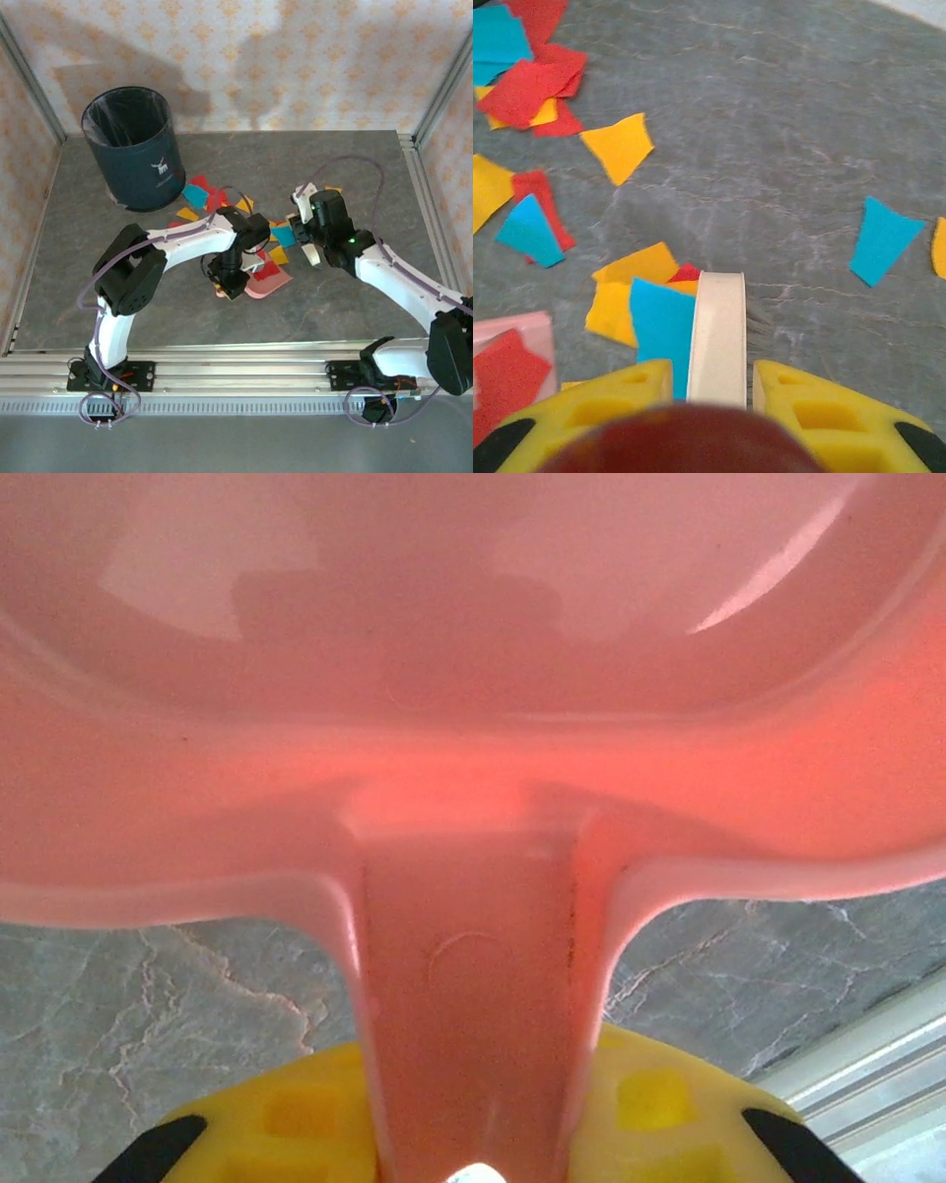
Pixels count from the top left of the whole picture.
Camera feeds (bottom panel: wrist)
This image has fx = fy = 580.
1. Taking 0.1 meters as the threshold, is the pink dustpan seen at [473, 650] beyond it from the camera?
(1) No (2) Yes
(1)
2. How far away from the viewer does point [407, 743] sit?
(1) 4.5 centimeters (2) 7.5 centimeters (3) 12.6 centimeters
(2)
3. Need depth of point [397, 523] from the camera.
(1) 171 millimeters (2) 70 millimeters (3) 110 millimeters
(2)
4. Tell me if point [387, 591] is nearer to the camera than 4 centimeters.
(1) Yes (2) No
(2)
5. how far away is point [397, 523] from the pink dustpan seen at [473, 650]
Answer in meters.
0.018 meters
